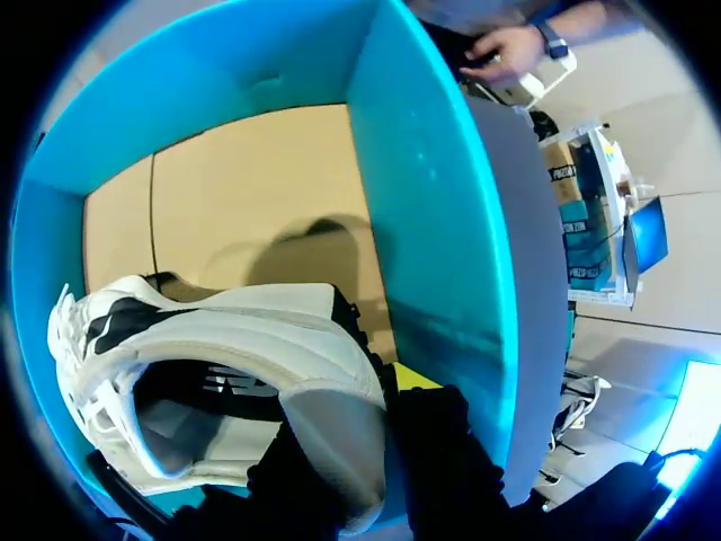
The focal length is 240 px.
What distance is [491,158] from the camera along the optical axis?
25.1 centimetres

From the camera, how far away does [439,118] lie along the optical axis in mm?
82

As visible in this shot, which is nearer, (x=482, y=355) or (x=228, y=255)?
(x=482, y=355)

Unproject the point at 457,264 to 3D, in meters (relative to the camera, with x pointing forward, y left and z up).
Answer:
(0.101, -0.036, 0.006)

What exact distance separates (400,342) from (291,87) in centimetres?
24.5

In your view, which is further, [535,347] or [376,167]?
[535,347]

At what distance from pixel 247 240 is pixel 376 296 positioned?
121 mm

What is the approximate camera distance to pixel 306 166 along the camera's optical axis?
185 mm

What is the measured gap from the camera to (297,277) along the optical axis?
187 mm

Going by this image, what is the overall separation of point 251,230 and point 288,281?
0.05 m

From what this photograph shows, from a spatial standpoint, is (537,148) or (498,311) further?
(537,148)

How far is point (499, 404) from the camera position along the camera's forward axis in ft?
0.28

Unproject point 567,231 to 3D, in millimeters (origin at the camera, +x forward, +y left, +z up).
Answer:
(851, -915, 219)

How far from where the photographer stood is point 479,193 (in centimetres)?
7.7

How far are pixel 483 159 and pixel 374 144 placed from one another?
0.342ft

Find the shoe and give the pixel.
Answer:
[227,339]

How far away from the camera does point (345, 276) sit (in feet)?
0.65

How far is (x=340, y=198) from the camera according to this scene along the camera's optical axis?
19.5 centimetres
